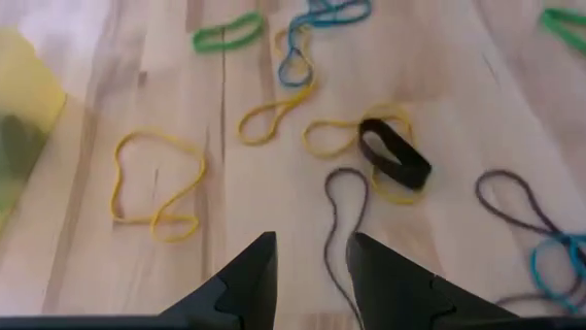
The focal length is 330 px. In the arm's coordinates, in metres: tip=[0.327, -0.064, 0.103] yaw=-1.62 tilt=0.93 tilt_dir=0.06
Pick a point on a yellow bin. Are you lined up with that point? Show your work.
Yellow bin: pixel (7, 92)
Going straight down, the gripper lands at: (328, 313)
Gap right in the picture ≈ -0.243 m
Gap up in the picture ≈ 0.167 m
Picture right, in the arm's axes = (cos(yaw), sin(yaw)) = (cos(-1.62), sin(-1.62)) = (-0.049, -0.999)
Picture up, in the arm's axes = (-sin(yaw), cos(yaw)) = (0.999, -0.049)
Move = gap right × picture right + gap up × picture up = -0.243 × (-0.049, -0.999) + 0.167 × (0.999, -0.049) = (0.179, 0.235) m
Goal = tip + move = (0.327, -0.064) + (0.179, 0.235) = (0.506, 0.171) m
Length of the move = √(0.179² + 0.235²) = 0.295 m
Lined up (within 0.02 m)? 0.295 ≥ 0.02, so no
